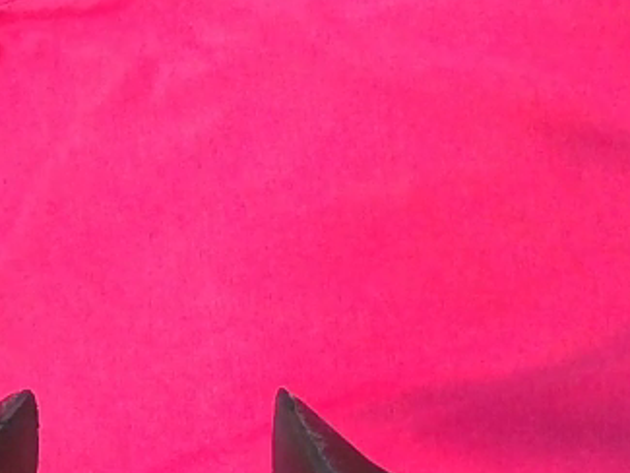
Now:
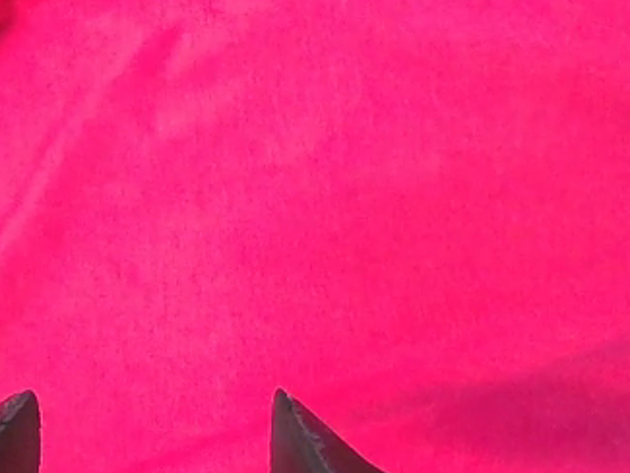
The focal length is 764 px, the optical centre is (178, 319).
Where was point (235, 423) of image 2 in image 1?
[222, 439]
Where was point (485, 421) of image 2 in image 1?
[462, 431]
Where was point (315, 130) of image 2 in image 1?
[292, 156]
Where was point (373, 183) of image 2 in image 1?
[349, 205]
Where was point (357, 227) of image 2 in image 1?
[335, 247]
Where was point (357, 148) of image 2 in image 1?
[333, 172]
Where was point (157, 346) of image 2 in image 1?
[144, 365]
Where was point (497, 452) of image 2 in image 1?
[474, 461]
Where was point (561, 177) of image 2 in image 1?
[526, 196]
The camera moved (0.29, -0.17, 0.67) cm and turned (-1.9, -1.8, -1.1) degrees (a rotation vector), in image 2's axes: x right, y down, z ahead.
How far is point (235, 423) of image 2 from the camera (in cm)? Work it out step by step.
Match in image 1: (222, 439)
Lens distortion: small
Corrected for the turn = (222, 439) rotated by (1.9, 1.8, 1.1) degrees = (244, 414)
Shift in x = 244 - 235 = 9 px, too small to triangulate
Estimated depth: about 22.4 cm
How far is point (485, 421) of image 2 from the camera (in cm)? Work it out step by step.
Match in image 1: (462, 431)
Lens distortion: small
Corrected for the turn = (462, 431) rotated by (1.9, 1.8, 1.1) degrees = (486, 412)
Shift in y = 412 - 421 = -9 px, too small to triangulate
Estimated depth: about 20.4 cm
